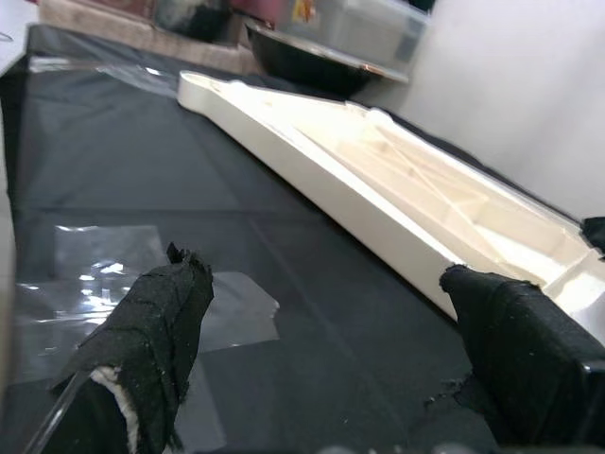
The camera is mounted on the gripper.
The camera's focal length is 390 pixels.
From where this photo was taken, how far away is point (340,276)? In inches, please. Roughly is fine. Answer in a sentence.
Answer:
The depth is 10 in.
Please report the distance between the lens and point (216,93). In inches, please. Roughly is fine. Answer in a sentence.
Answer:
Its depth is about 16 in.
Tell me the distance from the viewpoint to point (329,316). In inches, please. Roughly is fine. Tell me briefly.
Answer:
Close to 8 in.
Roughly how far is point (107,44) from point (387,375) in the actual scene? In inches, please. Roughly is fine. Answer in a sentence.
Answer:
The distance is about 24 in.
how far away is point (387,375) from the camera in this shot
In inches, please. Roughly is fine. Tell me briefly.
Answer:
Approximately 7 in.
